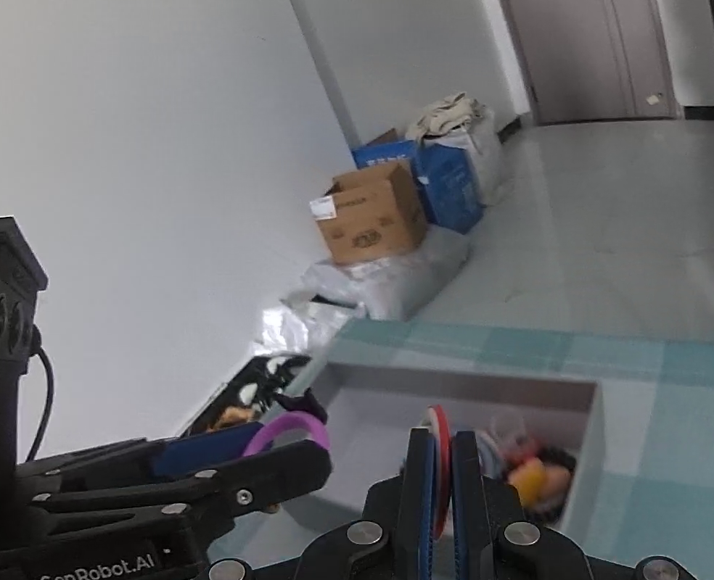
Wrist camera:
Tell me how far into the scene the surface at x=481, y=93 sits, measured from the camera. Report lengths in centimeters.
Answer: About 206.3 centimetres.
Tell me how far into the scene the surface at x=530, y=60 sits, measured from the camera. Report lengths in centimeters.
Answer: About 214.0 centimetres.
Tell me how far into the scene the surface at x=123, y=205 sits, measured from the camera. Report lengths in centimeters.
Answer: About 94.4 centimetres.
